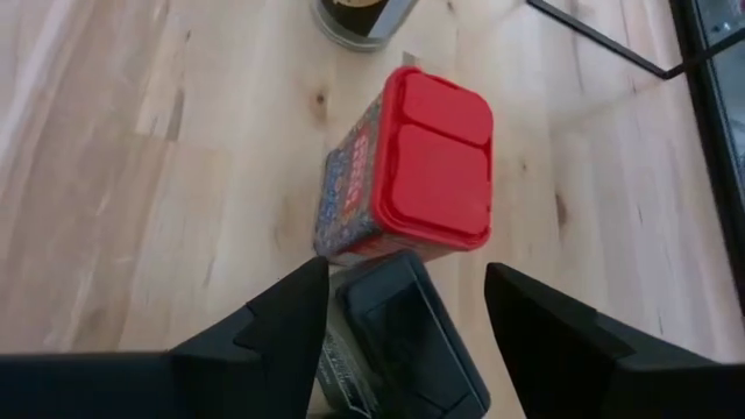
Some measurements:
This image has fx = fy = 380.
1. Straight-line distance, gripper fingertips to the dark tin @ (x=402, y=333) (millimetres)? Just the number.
18
